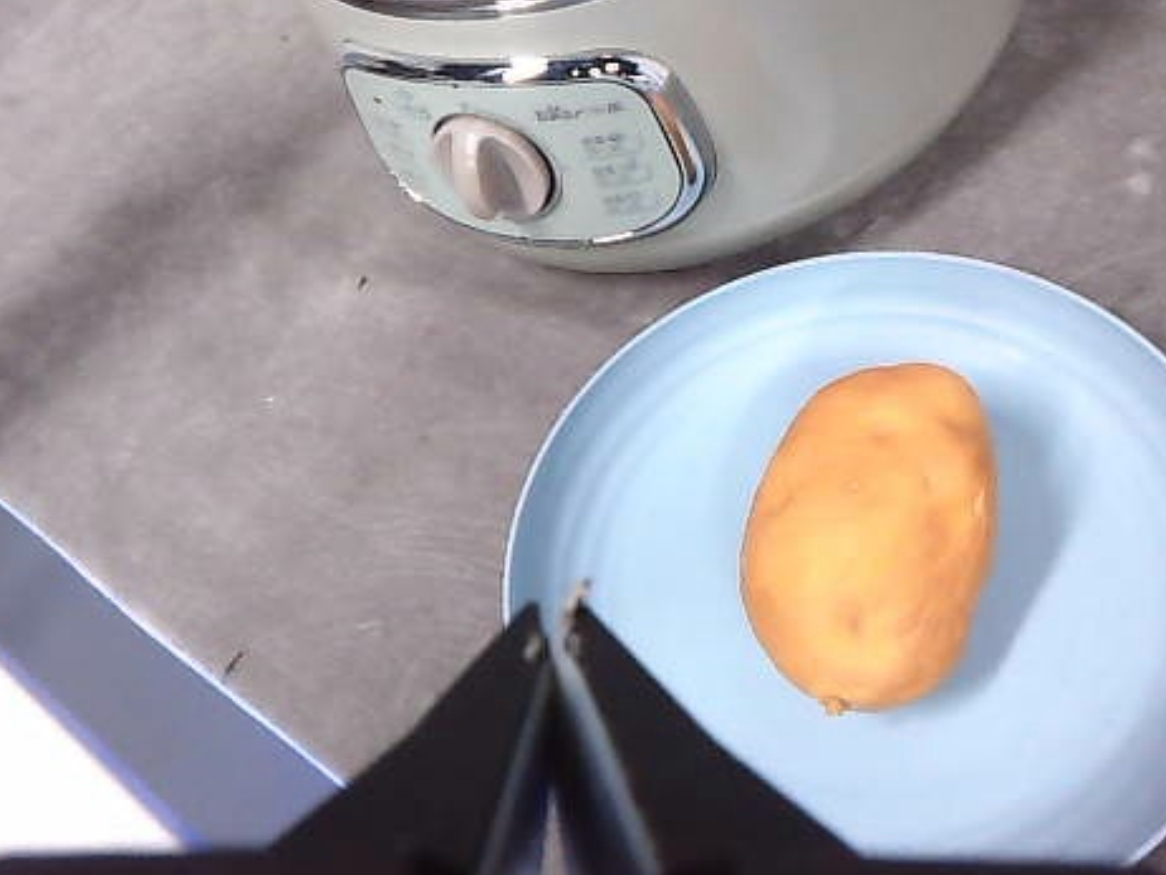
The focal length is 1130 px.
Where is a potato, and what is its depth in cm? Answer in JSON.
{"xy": [871, 528], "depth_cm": 27.6}
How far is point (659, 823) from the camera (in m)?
0.08
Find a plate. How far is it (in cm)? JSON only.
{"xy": [1139, 644], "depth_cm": 29.4}
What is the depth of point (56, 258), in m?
0.54
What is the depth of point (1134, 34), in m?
0.40
